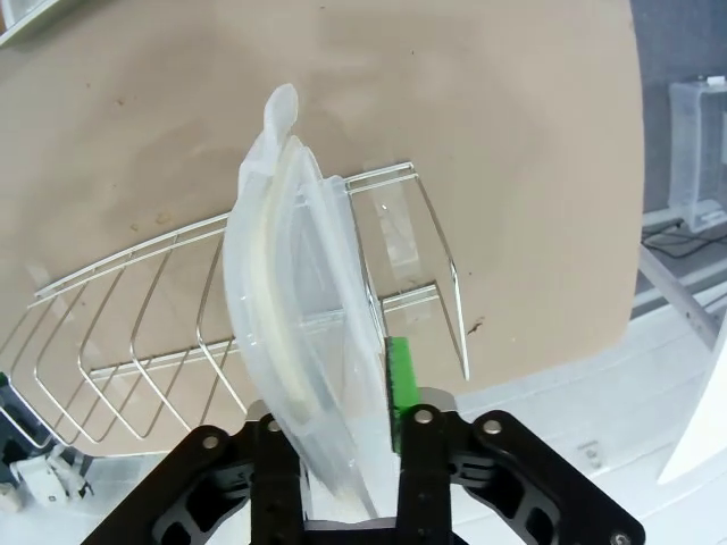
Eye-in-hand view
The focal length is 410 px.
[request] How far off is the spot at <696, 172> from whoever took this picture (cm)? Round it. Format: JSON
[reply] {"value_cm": 105}
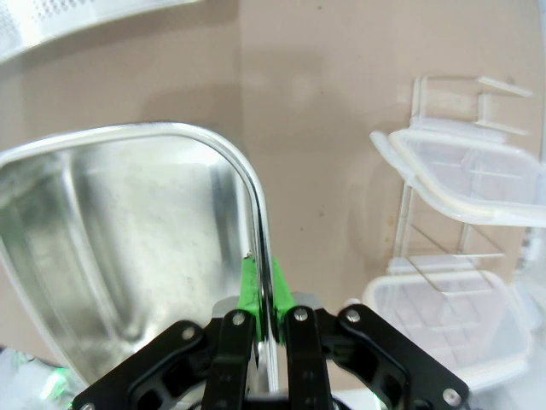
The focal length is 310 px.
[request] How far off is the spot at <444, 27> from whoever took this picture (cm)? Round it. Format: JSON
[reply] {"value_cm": 25}
